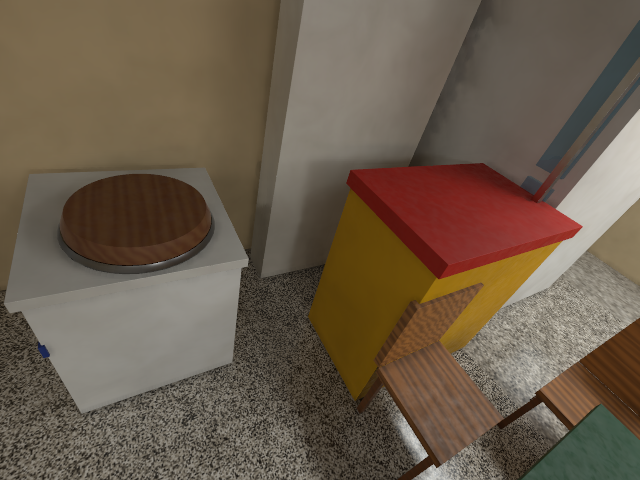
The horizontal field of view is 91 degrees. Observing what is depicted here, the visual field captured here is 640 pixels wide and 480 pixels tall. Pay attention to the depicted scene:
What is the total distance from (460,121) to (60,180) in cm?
240.1

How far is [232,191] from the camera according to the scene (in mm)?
2272

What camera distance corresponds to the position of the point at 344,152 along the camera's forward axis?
2061 millimetres

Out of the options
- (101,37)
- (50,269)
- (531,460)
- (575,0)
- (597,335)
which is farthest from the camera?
(597,335)

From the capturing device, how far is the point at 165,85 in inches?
65.19

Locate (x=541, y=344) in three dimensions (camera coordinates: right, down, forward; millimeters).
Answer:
(1845, 870, 2642)

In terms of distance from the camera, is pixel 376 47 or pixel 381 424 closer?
pixel 376 47

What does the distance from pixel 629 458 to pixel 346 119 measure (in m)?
1.991

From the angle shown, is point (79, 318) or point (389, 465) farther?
point (389, 465)

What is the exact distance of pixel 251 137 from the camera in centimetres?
207.0

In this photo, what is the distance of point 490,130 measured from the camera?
2070 mm

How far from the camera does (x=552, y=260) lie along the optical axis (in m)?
2.595

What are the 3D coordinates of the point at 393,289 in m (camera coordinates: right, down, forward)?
(0.340, 0.229, 1.468)

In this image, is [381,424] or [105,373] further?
[381,424]

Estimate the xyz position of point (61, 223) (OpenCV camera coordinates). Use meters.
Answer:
(-0.971, -0.062, 1.191)

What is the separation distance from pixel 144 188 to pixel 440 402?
1717mm

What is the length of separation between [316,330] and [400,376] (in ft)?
2.508

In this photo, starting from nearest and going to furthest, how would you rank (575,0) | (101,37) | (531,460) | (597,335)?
1. (101,37)
2. (575,0)
3. (531,460)
4. (597,335)

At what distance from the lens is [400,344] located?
1.527 meters

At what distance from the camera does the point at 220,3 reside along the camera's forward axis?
154.1cm

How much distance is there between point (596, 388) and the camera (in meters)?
1.828

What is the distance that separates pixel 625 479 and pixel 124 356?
2048mm

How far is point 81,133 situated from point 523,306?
3.591 m
